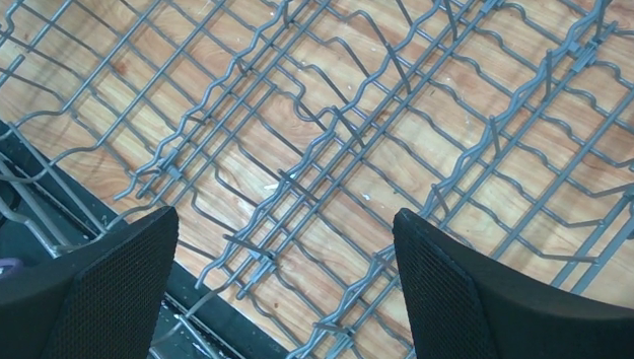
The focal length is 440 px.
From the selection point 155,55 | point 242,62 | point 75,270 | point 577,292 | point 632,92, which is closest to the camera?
point 75,270

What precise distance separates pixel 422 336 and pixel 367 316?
0.774 feet

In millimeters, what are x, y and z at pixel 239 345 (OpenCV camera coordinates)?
(-64, 136, 363)

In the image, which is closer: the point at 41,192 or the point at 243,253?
the point at 243,253

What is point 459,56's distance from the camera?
35.5 cm

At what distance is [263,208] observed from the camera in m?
0.376

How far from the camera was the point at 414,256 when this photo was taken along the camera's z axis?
12.5cm

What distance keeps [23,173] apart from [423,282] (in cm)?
44.7

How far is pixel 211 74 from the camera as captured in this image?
0.394 m

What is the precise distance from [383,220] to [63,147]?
0.320m

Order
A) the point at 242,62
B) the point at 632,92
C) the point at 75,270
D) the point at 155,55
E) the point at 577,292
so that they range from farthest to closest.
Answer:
the point at 155,55, the point at 242,62, the point at 632,92, the point at 577,292, the point at 75,270

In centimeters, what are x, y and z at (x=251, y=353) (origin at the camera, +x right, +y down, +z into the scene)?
(-5.4, 14.2, 36.0)

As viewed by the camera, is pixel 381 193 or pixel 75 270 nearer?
pixel 75 270

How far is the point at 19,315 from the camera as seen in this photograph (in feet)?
0.220

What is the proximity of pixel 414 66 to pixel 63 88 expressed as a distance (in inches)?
13.77

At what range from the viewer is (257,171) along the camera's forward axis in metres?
0.382

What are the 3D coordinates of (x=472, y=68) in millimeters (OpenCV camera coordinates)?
(128, -92, 361)

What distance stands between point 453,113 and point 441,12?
0.091m

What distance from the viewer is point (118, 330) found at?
104mm

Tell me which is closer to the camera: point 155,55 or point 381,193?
point 381,193

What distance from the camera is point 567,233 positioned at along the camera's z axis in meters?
0.329

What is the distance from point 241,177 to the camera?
383 mm

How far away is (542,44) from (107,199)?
0.405m
